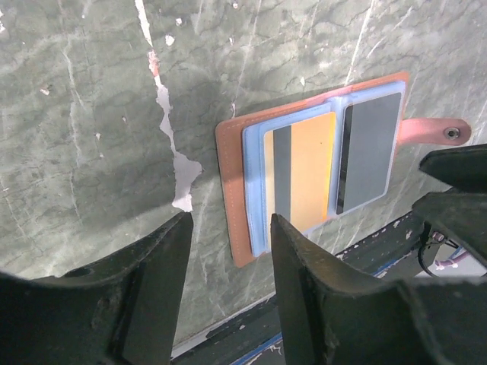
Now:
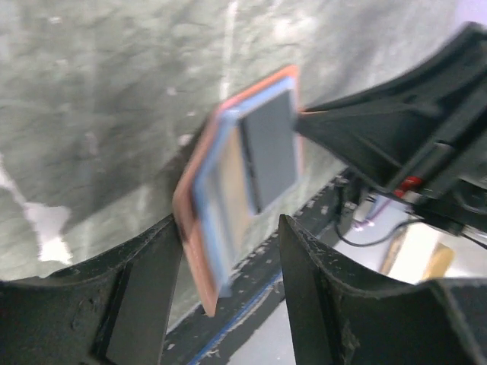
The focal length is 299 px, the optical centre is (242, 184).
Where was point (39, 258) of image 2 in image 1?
[172, 204]
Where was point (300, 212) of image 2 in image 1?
[384, 229]
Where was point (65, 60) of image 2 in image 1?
[234, 39]
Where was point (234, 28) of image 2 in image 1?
[365, 32]
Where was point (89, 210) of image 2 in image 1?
[216, 171]
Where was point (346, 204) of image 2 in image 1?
[432, 235]
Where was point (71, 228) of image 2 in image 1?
[199, 184]
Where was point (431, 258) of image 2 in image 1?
out of view
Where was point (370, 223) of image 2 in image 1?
[453, 264]
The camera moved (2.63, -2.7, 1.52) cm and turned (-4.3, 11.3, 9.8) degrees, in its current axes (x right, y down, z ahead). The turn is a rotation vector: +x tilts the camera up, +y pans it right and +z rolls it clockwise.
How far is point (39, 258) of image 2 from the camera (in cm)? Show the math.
In image 1: (172, 204)
Lens distortion: small
With the camera's turn undone = (172, 204) rotated by (4.3, -11.3, -9.8) degrees = (109, 200)
Shift in x = 109 - 39 = 70 px
Pixels from centre = 109 - 242 = -133 px
Depth = (focal length * move right - pixels from centre * move ahead) / shift = (299 * 2.63 - (-133) * 1.52) / 70 = (786.37 - (-202.16)) / 70 = 988.53 / 70 = 14.1 cm
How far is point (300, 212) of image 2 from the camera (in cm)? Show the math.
In image 1: (384, 229)
Lens distortion: small
With the camera's turn undone = (384, 229) rotated by (4.3, -11.3, -9.8) degrees = (320, 186)
Shift in y = 186 - 212 = -26 px
Pixels from centre = 186 - 184 = 2 px
Depth = (focal length * move down - pixels from centre * move ahead) / shift = (299 * (-2.7) - 2 * 1.52) / (-26) = (-807.3 - 3.04) / (-26) = -810.34 / (-26) = 31.2 cm
